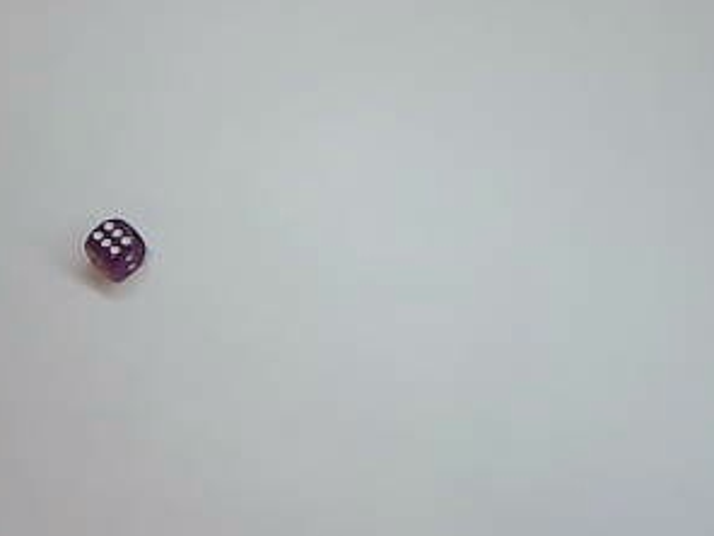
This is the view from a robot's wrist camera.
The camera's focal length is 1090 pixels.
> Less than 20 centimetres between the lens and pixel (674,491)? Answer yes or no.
no
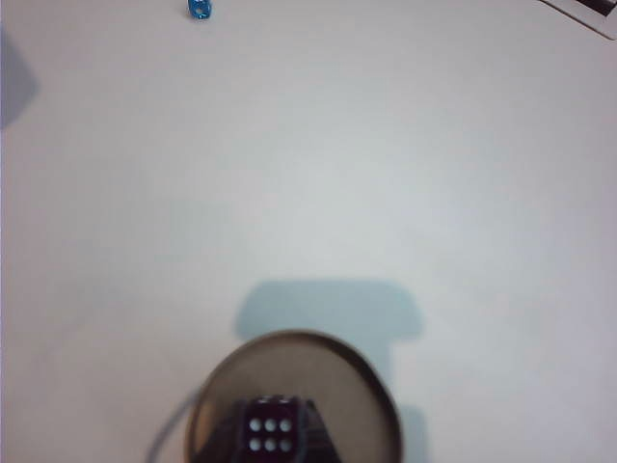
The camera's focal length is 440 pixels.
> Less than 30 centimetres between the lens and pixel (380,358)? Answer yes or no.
yes
